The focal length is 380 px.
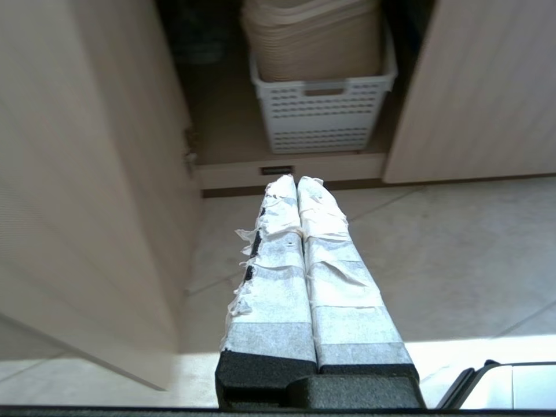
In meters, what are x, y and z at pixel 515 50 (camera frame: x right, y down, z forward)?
(0.348, -0.233, 0.558)

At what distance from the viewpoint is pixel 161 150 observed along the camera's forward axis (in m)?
0.580

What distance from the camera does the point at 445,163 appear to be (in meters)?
0.779

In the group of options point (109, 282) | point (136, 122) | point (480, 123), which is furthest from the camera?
point (480, 123)

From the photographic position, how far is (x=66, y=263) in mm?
337

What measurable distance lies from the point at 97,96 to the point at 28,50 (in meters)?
0.103

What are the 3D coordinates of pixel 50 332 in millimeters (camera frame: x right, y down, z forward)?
(-198, 107, 313)

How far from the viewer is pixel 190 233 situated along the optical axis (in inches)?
28.76

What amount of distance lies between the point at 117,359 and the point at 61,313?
13.8cm

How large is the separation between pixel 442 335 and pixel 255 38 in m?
0.627

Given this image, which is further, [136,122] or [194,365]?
[194,365]

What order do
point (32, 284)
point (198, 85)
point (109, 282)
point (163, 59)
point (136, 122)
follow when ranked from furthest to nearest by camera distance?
point (198, 85) → point (163, 59) → point (136, 122) → point (109, 282) → point (32, 284)

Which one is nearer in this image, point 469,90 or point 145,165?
point 145,165

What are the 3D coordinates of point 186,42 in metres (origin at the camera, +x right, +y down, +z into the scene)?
(-0.259, -0.467, 1.043)

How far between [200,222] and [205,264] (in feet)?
0.336

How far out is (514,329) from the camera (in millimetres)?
686

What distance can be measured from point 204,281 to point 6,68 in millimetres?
561

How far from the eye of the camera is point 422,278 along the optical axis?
751 mm

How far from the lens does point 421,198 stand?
0.858 metres

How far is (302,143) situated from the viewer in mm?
821

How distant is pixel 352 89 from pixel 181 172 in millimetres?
346

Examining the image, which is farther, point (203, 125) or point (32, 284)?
point (203, 125)

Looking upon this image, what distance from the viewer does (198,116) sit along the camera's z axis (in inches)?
36.21
